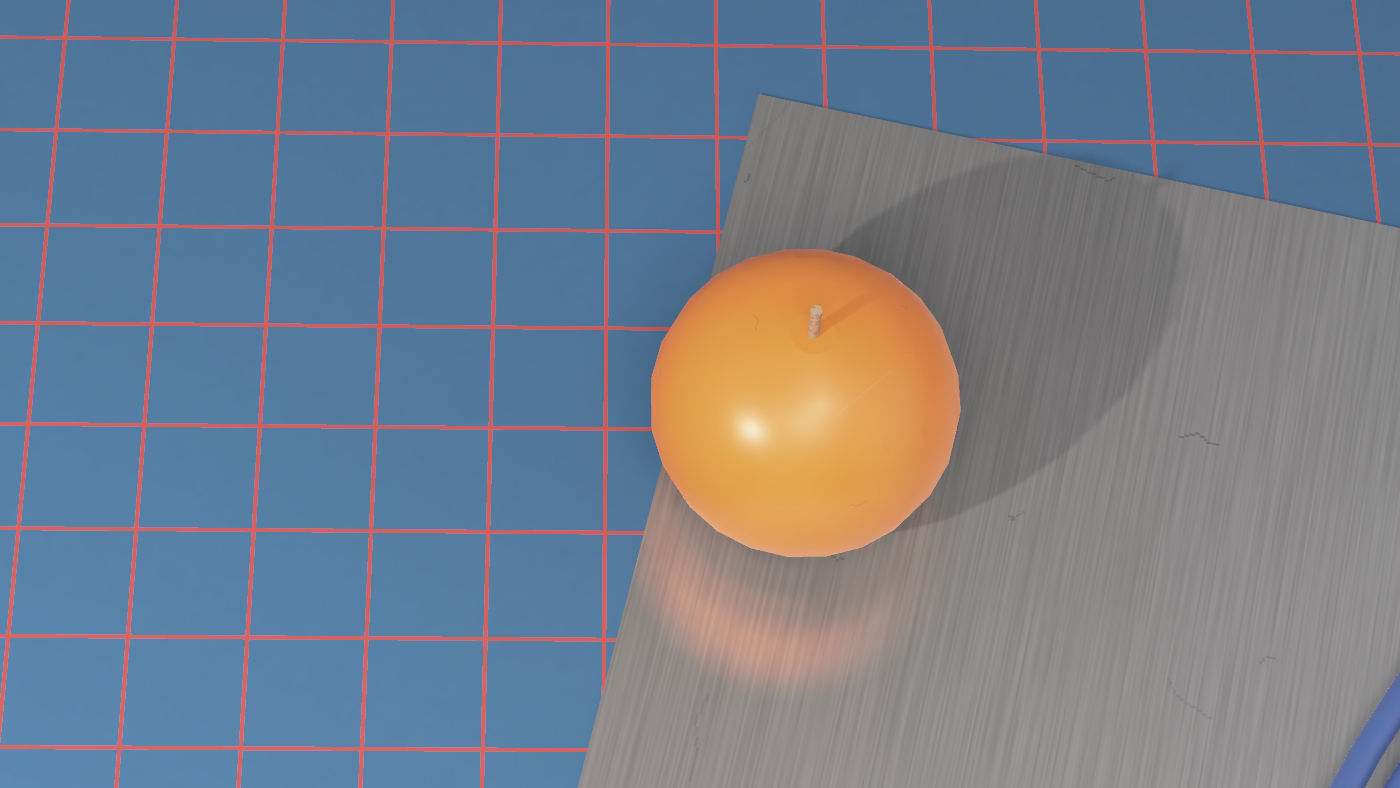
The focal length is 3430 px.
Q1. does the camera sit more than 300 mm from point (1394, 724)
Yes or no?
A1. yes

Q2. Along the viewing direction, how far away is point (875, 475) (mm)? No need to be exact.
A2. 720 mm

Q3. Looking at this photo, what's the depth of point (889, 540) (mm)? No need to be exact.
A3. 765 mm

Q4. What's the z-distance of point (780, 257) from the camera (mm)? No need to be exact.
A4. 736 mm

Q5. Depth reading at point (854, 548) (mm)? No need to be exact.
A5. 742 mm

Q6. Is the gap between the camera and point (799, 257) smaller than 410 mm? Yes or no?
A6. no

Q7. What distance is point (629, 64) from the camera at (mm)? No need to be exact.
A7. 823 mm

